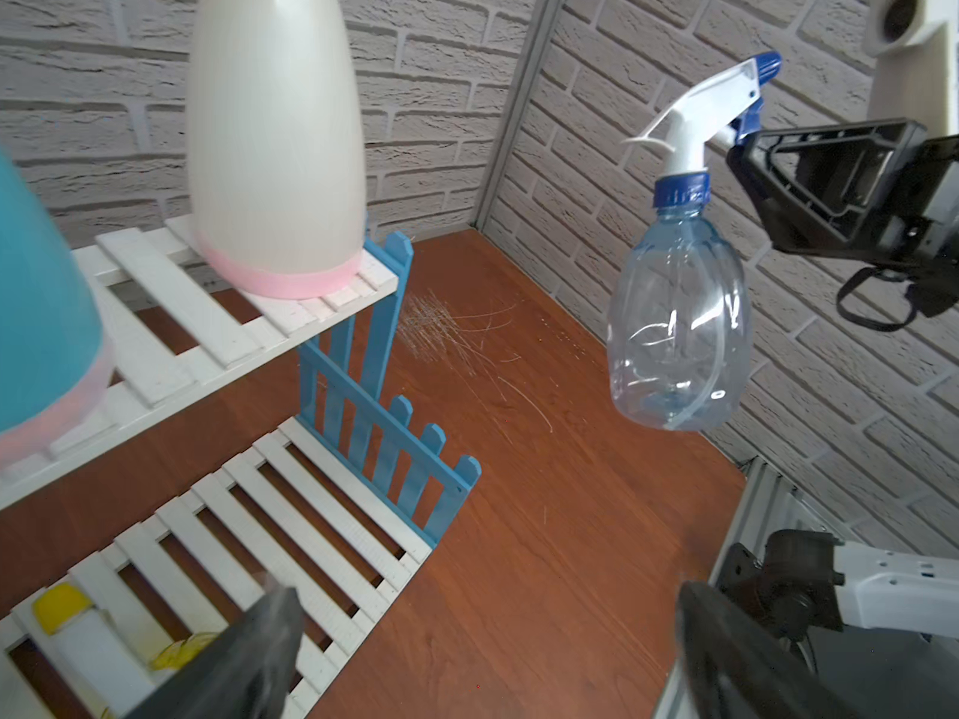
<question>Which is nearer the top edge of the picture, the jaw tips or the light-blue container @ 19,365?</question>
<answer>the light-blue container @ 19,365</answer>
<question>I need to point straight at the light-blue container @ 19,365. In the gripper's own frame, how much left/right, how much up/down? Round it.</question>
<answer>left 14 centimeters / up 4 centimeters</answer>
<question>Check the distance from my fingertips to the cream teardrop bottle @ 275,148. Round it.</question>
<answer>18 centimeters</answer>
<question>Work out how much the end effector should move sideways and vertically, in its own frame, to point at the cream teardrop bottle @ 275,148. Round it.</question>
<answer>left 9 centimeters / up 9 centimeters</answer>
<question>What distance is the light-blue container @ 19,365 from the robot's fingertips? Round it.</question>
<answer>15 centimeters</answer>
